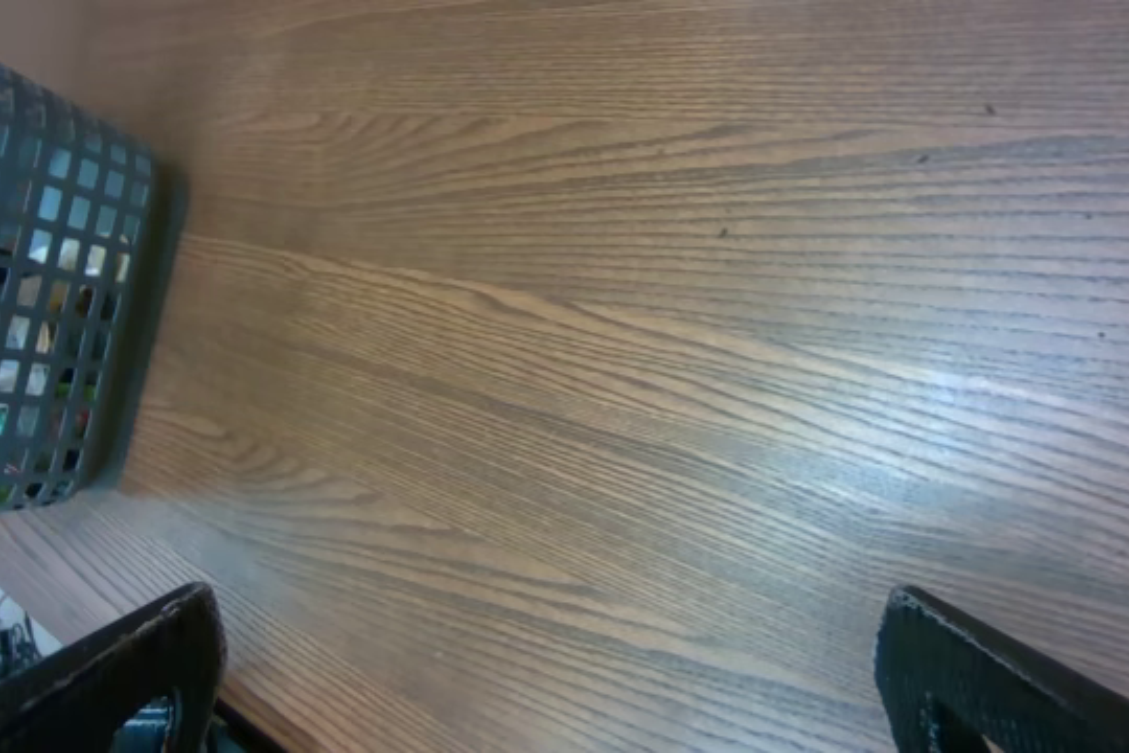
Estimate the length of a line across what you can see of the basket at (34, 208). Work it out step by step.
True size ~ 35.8 cm
Edges: (33, 84), (33, 505)
Size in pixels = 505 - 84 = 421 px
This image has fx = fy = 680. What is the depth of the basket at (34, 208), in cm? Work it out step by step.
Distance = focal length * true size / size in pixels = 680 * 35.8 / 421 = 57.8 cm
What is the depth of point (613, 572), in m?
0.396
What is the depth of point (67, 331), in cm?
58.7
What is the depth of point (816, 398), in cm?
35.3
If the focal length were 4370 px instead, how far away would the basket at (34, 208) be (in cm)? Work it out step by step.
Distance = focal length * true size / size in pixels = 4370 * 35.8 / 421 = 371.6 cm
